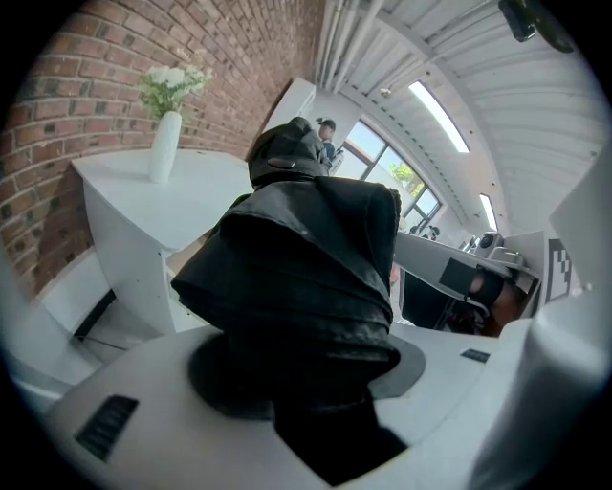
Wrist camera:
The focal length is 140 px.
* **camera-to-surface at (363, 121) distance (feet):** 8
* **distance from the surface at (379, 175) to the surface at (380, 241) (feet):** 13
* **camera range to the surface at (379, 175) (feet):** 10
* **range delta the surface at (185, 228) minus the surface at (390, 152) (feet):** -8
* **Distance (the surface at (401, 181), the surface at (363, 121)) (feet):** 6
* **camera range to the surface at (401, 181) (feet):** 10
